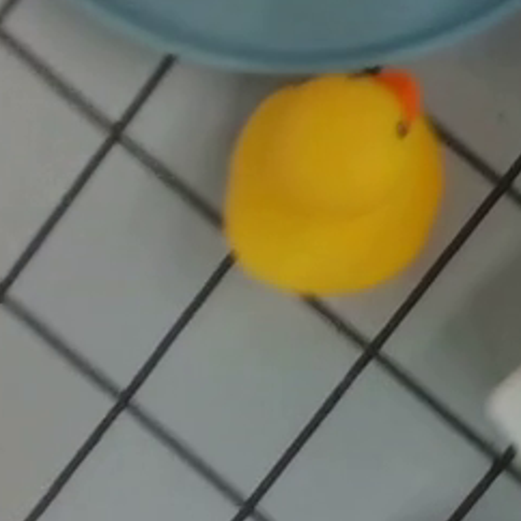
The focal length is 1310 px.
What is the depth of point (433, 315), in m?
0.304
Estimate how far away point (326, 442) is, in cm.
31.1
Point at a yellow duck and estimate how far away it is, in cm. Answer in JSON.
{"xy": [336, 177], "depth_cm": 26.3}
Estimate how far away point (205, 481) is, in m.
0.318
